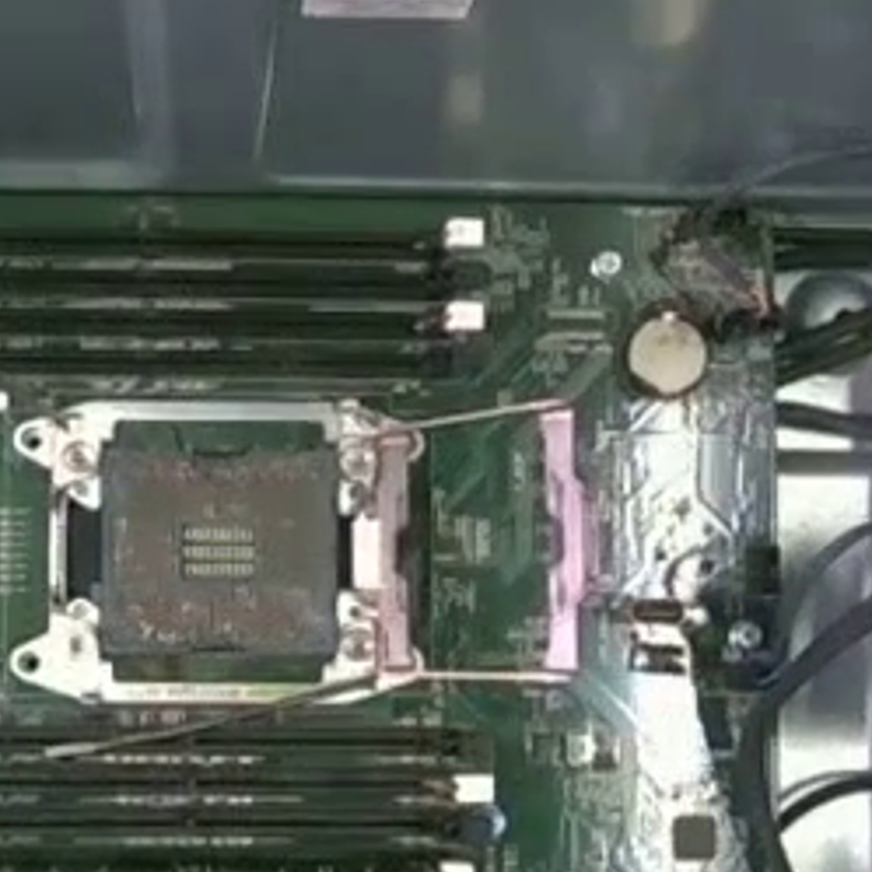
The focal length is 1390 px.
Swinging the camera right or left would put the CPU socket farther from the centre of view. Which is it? right
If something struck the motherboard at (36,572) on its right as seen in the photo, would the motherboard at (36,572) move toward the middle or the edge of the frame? the edge
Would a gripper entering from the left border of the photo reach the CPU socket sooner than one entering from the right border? yes
